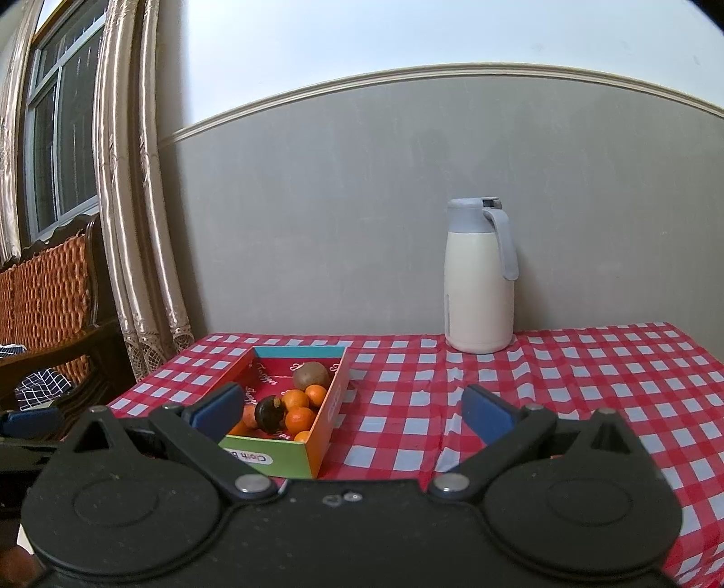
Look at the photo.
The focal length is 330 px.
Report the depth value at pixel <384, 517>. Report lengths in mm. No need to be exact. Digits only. 48
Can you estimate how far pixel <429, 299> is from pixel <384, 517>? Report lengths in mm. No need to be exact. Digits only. 638
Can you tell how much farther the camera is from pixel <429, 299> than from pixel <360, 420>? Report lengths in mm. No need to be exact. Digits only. 251
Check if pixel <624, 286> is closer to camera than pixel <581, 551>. no
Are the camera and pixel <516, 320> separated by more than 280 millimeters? yes
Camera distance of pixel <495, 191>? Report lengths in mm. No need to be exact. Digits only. 570
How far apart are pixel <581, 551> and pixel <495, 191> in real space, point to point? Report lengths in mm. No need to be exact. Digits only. 640
